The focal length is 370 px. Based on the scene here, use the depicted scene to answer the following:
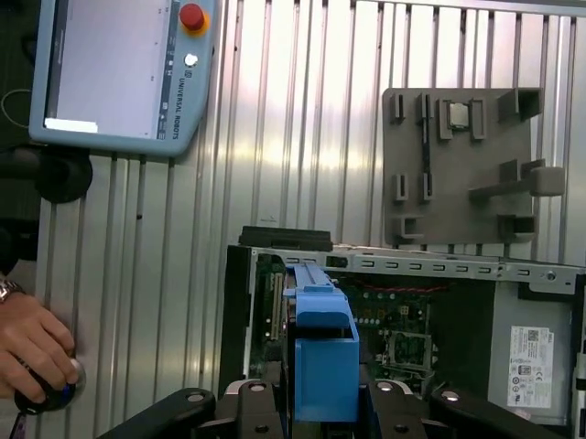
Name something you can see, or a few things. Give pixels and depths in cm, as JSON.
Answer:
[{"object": "teach pendant", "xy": [119, 72], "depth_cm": 47.7}]

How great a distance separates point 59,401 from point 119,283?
6.35 inches

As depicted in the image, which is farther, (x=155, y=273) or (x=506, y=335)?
(x=155, y=273)

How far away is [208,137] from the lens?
0.508 m

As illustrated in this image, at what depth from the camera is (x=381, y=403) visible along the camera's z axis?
102 millimetres

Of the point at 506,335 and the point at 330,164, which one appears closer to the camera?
the point at 506,335

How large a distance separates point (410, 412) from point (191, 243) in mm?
443

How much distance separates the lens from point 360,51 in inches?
20.19

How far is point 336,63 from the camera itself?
512 mm

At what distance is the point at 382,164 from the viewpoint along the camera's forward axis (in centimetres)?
51.0

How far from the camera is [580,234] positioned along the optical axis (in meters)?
0.513

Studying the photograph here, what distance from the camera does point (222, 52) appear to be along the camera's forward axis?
0.510m

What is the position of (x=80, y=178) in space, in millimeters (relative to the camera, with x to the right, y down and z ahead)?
(-291, -62, 498)

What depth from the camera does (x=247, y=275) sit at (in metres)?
0.332

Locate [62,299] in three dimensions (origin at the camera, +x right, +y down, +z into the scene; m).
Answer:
(-0.318, 0.106, 0.502)

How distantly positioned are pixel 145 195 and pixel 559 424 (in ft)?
1.782

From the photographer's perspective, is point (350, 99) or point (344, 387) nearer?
point (344, 387)

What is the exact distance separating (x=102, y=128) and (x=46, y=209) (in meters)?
0.145
